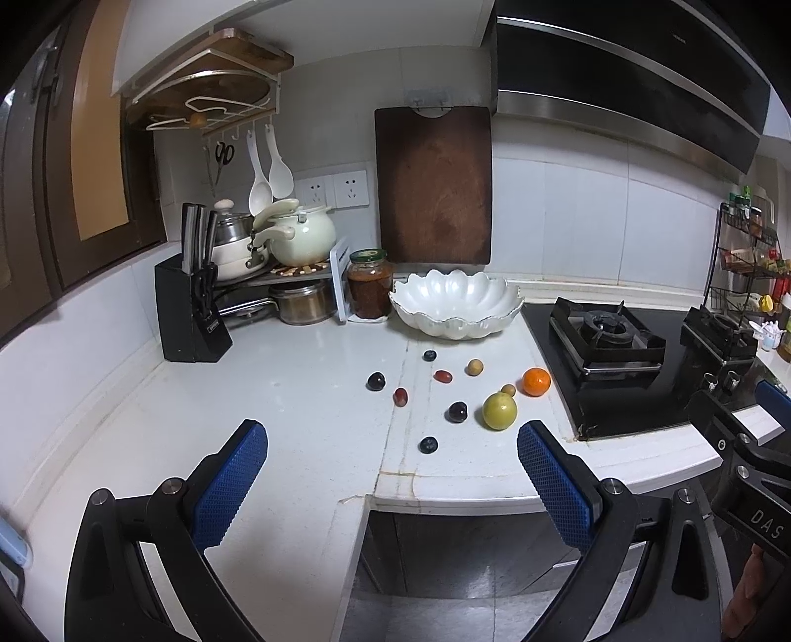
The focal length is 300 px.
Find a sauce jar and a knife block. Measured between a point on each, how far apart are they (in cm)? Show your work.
Sauce jar: pixel (369, 272), depth ≈ 63.2 cm
Knife block: pixel (193, 333), depth ≈ 52.9 cm
Gap in the image plane ≈ 38.2 cm
Depth gap = 63.2 - 52.9 = 10.3 cm
Straight-line distance = sqrt(gap in the image plane^2 + depth gap^2) = sqrt(38.2^2 + 10.3^2) = 39.6 cm
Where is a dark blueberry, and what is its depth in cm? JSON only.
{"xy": [429, 444], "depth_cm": 35.2}
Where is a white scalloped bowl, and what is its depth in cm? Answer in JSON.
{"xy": [451, 306], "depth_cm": 70.4}
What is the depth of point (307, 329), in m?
0.668
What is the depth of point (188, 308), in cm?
49.9
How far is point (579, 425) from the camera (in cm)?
34.4
